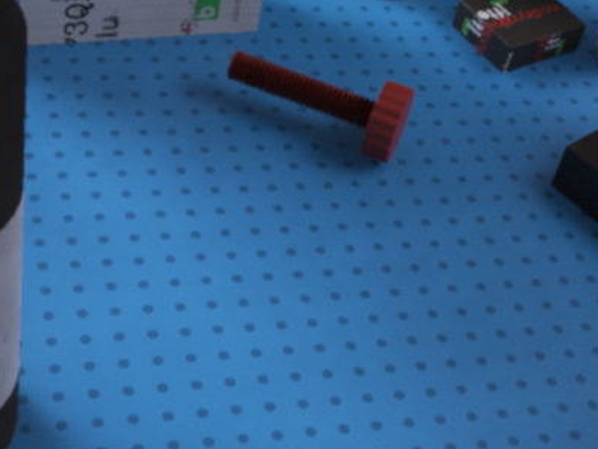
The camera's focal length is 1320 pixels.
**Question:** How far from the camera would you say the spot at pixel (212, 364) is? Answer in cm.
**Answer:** Depth: 68.0 cm.

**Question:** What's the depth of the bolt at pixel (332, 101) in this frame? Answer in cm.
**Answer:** The bolt at pixel (332, 101) sits about 79.7 cm away.

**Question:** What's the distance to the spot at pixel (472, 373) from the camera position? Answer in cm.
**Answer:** Maybe 70.4 cm.

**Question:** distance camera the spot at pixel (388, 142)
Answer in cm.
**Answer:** Somewhere near 78.2 cm.

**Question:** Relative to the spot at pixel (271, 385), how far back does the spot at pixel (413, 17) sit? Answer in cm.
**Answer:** It's 24.7 cm farther away.

